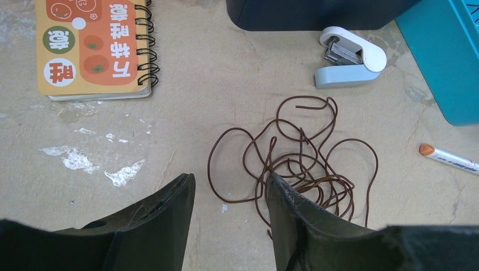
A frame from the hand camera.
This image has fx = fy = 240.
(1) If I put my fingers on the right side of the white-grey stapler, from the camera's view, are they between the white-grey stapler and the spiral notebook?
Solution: no
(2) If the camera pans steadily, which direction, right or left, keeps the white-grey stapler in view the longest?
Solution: right
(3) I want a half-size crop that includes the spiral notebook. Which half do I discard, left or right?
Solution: right
